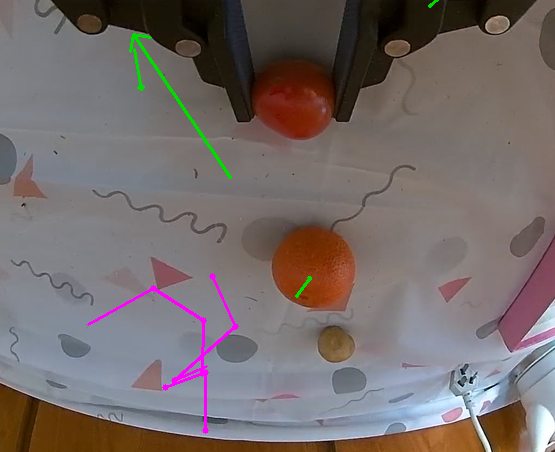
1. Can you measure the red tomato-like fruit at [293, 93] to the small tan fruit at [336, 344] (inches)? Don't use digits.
seven inches
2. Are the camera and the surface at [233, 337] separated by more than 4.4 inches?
yes
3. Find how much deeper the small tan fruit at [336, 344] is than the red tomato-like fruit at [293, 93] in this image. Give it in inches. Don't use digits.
five inches
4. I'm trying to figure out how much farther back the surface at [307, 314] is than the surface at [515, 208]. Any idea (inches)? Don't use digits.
two inches
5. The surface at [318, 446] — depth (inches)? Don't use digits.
fourteen inches
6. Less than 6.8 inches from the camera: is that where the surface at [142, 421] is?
no
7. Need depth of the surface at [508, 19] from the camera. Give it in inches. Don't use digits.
two inches
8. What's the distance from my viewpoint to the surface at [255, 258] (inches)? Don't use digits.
seven inches
